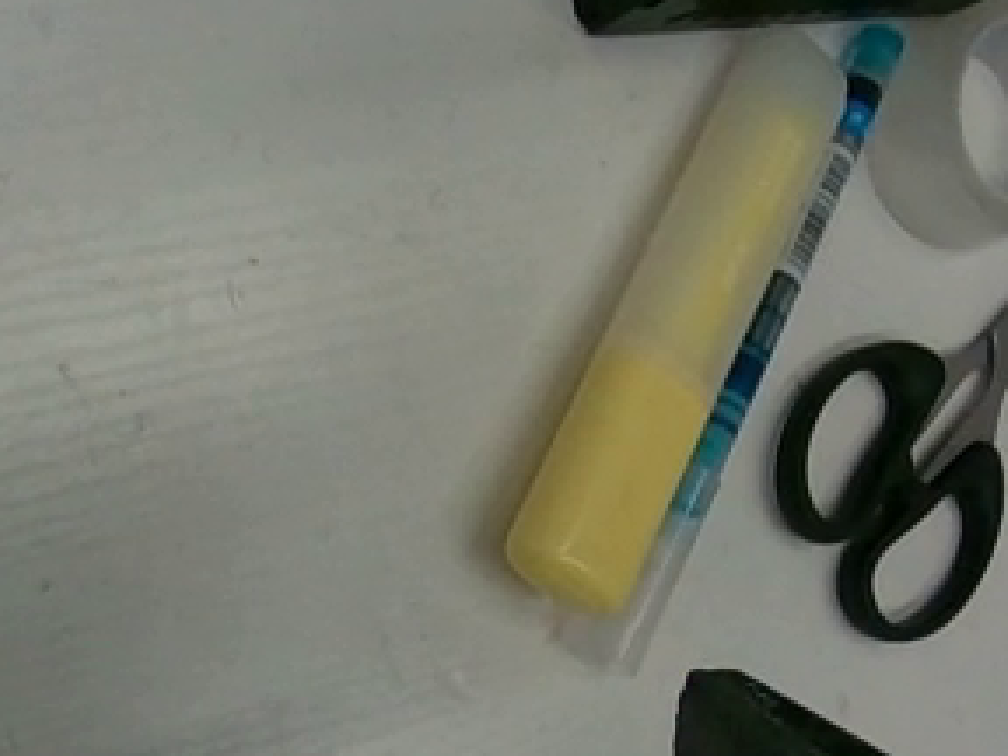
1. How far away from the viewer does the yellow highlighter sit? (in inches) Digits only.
8.8
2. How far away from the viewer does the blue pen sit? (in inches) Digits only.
9.5
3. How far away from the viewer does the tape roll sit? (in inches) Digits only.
10.5
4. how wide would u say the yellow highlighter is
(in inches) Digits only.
0.8
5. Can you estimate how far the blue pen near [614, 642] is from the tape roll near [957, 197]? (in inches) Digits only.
4.6
